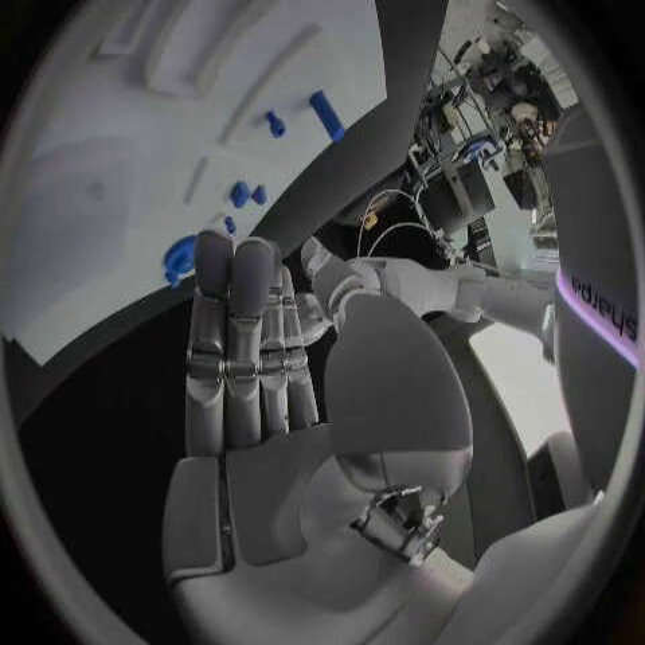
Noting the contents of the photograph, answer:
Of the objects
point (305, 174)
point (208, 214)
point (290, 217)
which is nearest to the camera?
point (208, 214)

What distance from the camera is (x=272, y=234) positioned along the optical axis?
44.9 centimetres

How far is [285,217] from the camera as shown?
40.2cm

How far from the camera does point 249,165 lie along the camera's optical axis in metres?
0.168

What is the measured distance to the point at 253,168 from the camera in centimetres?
17.6

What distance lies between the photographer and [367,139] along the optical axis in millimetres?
262

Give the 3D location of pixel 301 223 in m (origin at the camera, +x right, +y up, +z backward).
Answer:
(-0.049, 0.242, -0.525)

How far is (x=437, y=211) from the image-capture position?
986mm

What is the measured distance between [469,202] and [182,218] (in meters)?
1.425

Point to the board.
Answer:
(81, 202)

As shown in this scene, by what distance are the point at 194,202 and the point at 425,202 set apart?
4.440 ft

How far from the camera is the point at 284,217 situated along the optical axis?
0.397 m

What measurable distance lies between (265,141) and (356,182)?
15.49 inches

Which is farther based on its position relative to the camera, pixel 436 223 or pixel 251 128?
pixel 436 223

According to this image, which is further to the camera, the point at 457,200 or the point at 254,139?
the point at 457,200

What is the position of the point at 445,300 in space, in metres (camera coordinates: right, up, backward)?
(0.288, 0.039, -0.348)

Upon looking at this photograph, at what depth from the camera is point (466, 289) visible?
0.331 m

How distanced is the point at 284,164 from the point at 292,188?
9.0 cm
